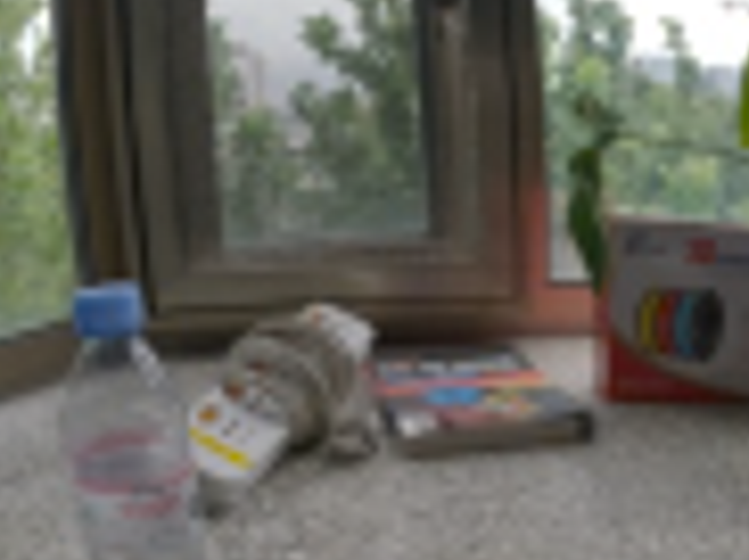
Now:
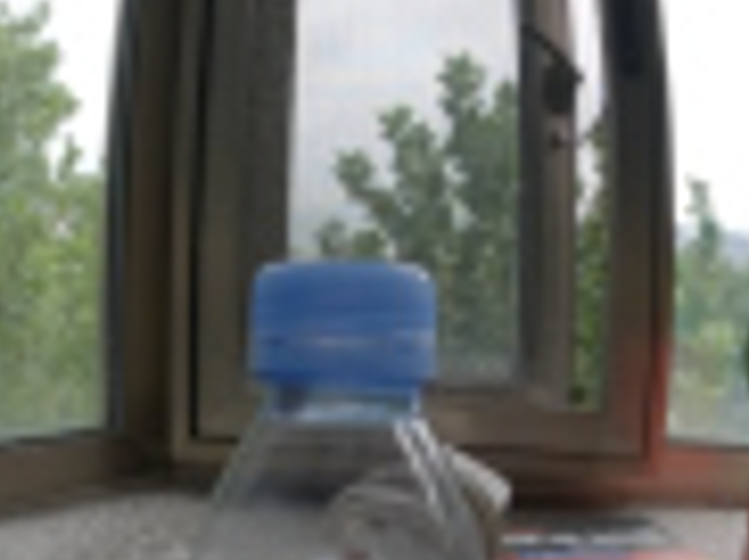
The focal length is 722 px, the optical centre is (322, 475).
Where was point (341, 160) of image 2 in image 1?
[258, 67]
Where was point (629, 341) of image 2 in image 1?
[498, 203]
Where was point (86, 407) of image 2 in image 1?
[67, 300]
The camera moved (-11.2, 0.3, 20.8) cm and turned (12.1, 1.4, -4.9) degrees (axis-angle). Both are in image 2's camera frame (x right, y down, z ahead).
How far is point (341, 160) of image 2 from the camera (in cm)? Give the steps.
Same point in image 1: (258, 67)
Lens distortion: too large to triangulate
Depth by eye ≈ 85.5 cm
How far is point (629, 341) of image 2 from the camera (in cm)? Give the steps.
Same point in image 1: (498, 203)
Lens distortion: too large to triangulate
Depth by eye ≈ 75.8 cm
